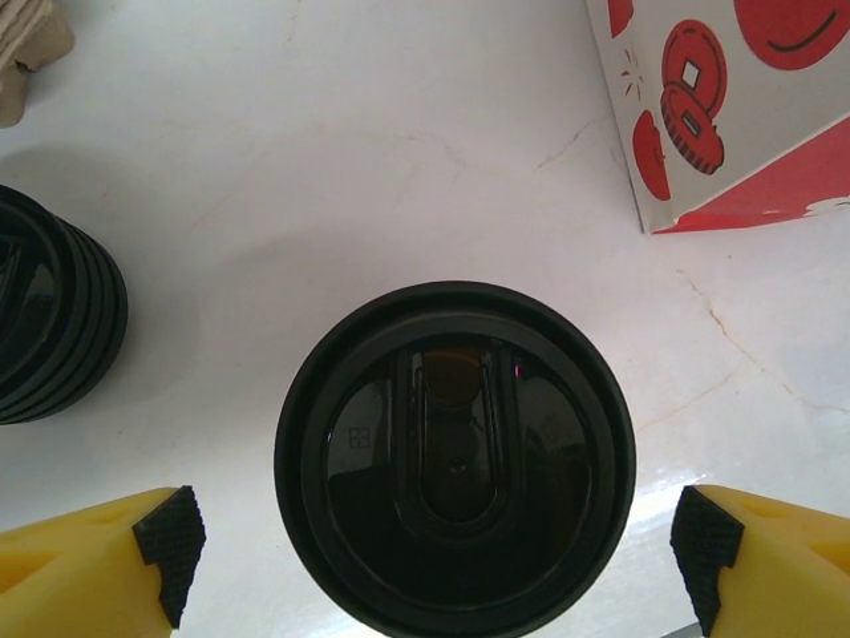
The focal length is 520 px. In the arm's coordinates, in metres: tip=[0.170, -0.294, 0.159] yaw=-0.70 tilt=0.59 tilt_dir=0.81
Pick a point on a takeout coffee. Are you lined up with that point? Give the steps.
Takeout coffee: at (454, 459)
Going straight down, the gripper lands at: (430, 488)
Offset right in the picture ≈ 0.005 m
Offset up in the picture ≈ 0.006 m
Picture right, in the arm's axes = (cos(yaw), sin(yaw)) = (cos(-0.70), sin(-0.70)) = (0.765, -0.644)
Picture up, in the arm's axes = (-sin(yaw), cos(yaw)) = (0.644, 0.765)
Move = offset right · picture right + offset up · picture up = 0.005 · (0.765, -0.644) + 0.006 · (0.644, 0.765) = (0.008, 0.001) m
New position = tip + move = (0.170, -0.294) + (0.008, 0.001) = (0.178, -0.293) m
Distance to move = √(0.008² + 0.001²) = 0.008 m
Lined up (within 0.02 m)? 0.008 < 0.02, so yes
